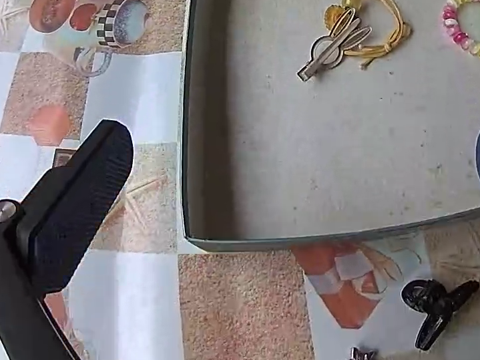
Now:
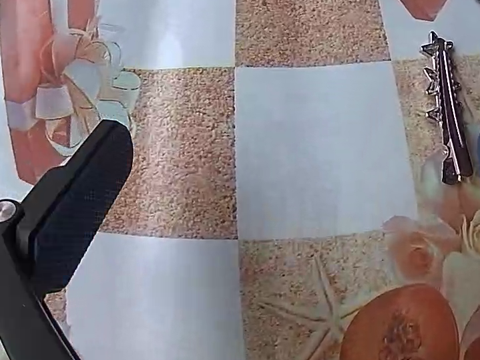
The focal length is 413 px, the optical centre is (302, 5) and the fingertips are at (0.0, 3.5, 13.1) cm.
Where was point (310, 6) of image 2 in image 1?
[245, 320]
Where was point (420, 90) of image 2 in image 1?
out of view
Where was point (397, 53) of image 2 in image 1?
out of view
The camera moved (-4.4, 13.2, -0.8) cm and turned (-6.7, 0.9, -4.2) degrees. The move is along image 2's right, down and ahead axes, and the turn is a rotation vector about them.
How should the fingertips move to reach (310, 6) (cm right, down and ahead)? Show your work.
In image 1: (245, 320)
Lens distortion: too large to triangulate
Estimated depth ≈ 18.0 cm
Right of the camera = (x − centre x) × depth ÷ focal length = (310 − 302) × 18.0 ÷ 413 = 0.3 cm
Down from the camera = (y − centre y) × depth ÷ focal length = (6 − 5) × 18.0 ÷ 413 = 0.0 cm
From the fingertips = (right, down, depth) − fingertips = (0.3, 0.0, 18.0) − (0.0, 3.5, 13.1) = (0.3, -3.5, 4.9) cm
Would closing now pinch that exact spot? no
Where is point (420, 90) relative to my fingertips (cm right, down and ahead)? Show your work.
In image 1: out of view, so can't triangulate
Estimated depth ≈ 15.9 cm
Right of the camera ≈ 4.8 cm
Down from the camera ≈ 3.4 cm
From the fingertips = (right, down, depth) − fingertips = (4.8, 3.4, 15.9) − (0.0, 3.5, 13.1) = (4.8, -0.1, 2.8) cm
Would closing now pinch that exact spot? no
